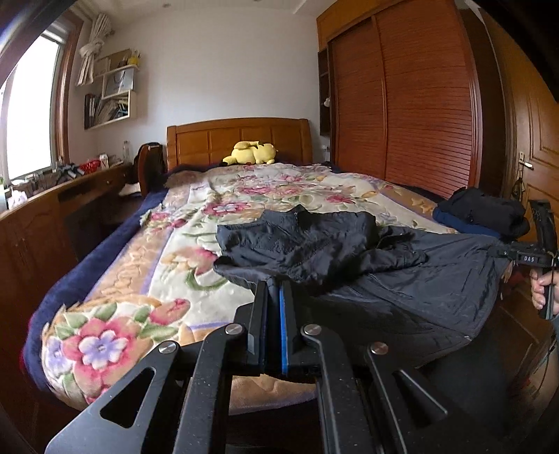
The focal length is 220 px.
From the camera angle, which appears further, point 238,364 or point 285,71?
point 285,71

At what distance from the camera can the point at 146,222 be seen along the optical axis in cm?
78.1

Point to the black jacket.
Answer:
(349,265)

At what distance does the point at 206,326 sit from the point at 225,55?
2322 millimetres

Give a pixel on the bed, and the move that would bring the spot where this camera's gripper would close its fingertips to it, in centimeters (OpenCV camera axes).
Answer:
(115, 301), offset (-33.6, 10.7, 22.1)

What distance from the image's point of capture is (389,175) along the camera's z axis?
122.9cm

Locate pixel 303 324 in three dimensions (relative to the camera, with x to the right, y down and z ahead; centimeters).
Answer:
(1.2, 3.5, 7.9)

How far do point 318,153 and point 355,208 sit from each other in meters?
1.575

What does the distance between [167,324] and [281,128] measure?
2056 mm

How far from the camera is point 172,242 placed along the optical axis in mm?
610

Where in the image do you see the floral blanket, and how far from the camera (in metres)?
(174, 250), 0.561 metres

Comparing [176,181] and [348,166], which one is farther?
[348,166]

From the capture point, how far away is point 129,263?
0.495 m

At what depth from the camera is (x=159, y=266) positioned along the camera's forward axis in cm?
48.6

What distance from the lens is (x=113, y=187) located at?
1.361m

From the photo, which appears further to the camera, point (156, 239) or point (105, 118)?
point (105, 118)

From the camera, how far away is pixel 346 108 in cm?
152.1

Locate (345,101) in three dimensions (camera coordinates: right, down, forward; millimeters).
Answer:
(602, -1126, 1499)

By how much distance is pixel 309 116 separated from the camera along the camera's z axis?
202.8 centimetres

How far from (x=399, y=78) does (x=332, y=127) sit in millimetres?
875
